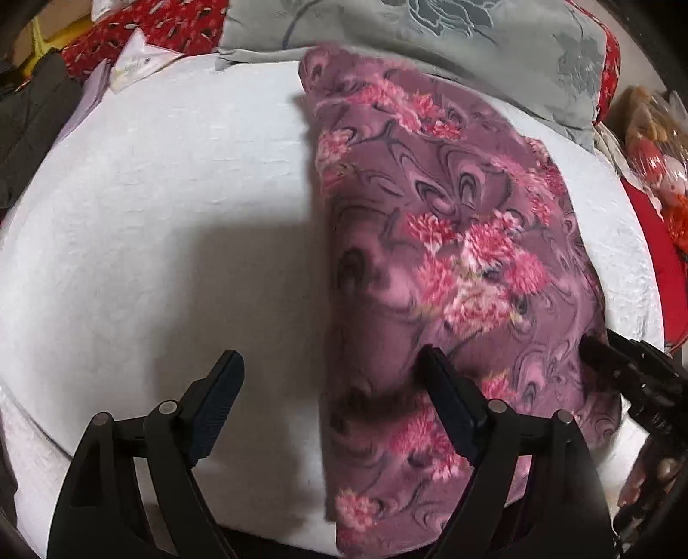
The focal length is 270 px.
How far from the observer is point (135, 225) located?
0.450 ft

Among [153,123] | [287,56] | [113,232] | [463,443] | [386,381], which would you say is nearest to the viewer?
[463,443]

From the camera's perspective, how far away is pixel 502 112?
22.4 centimetres

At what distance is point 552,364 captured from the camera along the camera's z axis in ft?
0.299

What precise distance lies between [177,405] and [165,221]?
0.400 feet

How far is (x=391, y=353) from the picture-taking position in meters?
0.086

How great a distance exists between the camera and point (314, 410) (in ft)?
0.374

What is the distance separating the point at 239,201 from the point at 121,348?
115 millimetres

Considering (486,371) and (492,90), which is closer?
(486,371)

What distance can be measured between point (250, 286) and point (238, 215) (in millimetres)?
46

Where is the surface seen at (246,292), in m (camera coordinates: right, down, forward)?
(-0.045, 0.006, 0.130)

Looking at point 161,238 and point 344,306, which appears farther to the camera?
point 161,238

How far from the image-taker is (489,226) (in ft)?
0.327

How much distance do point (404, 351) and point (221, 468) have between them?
4.16 inches

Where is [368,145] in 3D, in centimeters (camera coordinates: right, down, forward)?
(1.5, -5.9, 10.4)

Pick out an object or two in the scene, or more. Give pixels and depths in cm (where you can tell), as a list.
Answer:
- bare white textured bedcover [150, 214]: 14.1 cm
- grey flowered pillow [430, 34]

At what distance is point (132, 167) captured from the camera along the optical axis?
0.155 metres

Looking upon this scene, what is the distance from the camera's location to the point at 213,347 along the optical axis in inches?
4.67
